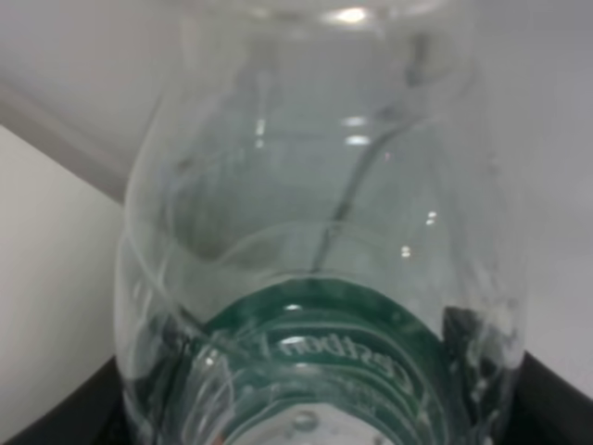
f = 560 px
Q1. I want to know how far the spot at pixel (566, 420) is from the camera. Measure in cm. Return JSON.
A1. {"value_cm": 7.8}

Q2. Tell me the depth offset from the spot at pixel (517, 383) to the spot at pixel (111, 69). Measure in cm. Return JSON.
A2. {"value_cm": 25.2}

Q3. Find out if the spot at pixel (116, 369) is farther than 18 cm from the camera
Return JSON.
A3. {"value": false}

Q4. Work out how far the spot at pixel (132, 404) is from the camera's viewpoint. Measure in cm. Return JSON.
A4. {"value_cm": 9.3}

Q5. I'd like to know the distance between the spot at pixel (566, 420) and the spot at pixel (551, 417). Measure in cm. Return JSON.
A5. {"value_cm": 0.2}

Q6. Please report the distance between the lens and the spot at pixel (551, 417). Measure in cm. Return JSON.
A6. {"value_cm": 7.9}

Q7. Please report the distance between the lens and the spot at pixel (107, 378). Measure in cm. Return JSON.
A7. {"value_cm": 9.3}

